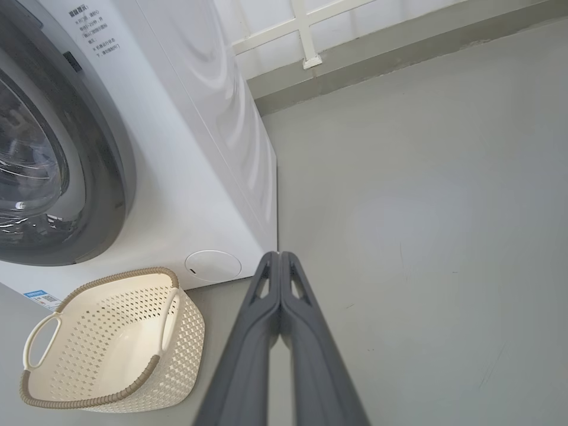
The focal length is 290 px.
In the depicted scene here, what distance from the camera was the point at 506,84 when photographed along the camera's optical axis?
0.739 metres

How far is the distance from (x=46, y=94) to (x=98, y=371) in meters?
0.527

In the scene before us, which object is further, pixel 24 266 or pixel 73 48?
pixel 24 266

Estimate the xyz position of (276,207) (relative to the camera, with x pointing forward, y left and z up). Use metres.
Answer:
(0.661, 0.018, 0.012)

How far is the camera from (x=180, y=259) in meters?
0.516

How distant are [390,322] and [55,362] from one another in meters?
0.573

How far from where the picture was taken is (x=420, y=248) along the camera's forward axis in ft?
1.656

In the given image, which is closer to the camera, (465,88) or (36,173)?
(36,173)

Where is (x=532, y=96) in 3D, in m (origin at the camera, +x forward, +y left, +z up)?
(0.677, -0.583, 0.274)

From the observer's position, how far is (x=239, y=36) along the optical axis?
99.5 cm

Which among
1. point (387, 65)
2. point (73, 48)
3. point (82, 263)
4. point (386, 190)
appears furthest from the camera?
point (387, 65)

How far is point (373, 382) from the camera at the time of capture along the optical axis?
38.8 cm

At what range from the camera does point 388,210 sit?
1.923ft

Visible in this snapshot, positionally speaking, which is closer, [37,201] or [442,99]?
[37,201]

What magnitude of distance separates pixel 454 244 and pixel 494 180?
172 millimetres

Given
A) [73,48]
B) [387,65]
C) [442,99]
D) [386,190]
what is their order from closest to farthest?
[73,48]
[386,190]
[442,99]
[387,65]

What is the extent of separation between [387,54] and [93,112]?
955 millimetres

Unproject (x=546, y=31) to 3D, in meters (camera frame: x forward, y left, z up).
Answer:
(0.856, -0.794, 0.550)

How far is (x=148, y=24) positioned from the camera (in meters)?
0.301

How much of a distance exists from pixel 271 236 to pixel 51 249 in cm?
36.5

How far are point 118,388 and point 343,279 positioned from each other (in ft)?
1.513

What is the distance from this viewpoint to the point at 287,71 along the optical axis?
43.13 inches

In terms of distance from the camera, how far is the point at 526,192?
0.511 meters
